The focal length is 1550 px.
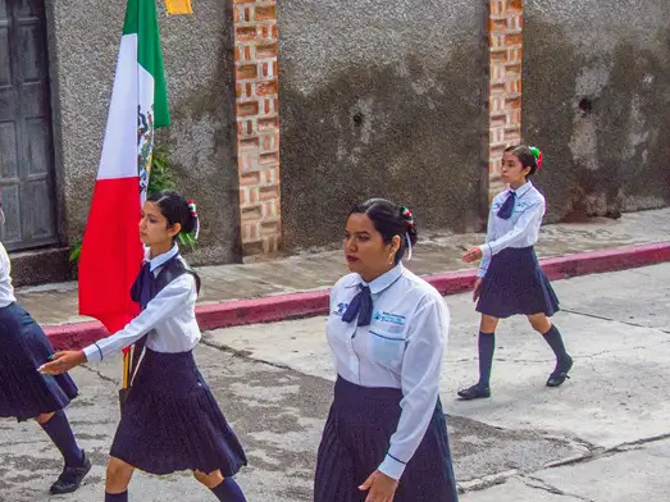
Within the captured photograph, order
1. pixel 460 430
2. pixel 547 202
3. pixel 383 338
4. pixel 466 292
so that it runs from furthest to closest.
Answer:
pixel 547 202 > pixel 466 292 > pixel 460 430 > pixel 383 338

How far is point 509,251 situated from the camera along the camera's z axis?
9.52 m

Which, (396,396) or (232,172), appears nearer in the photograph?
(396,396)

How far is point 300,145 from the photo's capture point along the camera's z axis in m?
13.4

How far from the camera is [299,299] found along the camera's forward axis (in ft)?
39.0

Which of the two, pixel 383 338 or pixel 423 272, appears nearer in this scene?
pixel 383 338

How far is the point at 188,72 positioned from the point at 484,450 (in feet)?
17.1

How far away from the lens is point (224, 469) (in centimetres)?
640

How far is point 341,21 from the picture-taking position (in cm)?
1345

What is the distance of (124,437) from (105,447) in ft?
7.22

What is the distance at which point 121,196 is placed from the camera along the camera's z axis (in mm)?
7165

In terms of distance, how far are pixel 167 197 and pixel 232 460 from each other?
1.13 metres

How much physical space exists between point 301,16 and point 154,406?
744 centimetres

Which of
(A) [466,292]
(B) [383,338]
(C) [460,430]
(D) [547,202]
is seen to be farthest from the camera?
(D) [547,202]

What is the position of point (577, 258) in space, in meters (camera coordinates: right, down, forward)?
(2.09, 0.06, 13.80)

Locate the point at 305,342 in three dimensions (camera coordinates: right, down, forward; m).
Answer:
(-0.21, 0.65, 11.00)

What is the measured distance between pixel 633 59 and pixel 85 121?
617 cm

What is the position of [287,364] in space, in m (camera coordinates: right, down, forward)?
(-0.32, 0.76, 10.37)

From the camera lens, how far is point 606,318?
469 inches

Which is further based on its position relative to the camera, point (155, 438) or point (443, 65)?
point (443, 65)

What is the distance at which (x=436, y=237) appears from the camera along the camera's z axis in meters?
14.5

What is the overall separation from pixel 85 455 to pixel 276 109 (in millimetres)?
5660

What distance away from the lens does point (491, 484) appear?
7927 millimetres
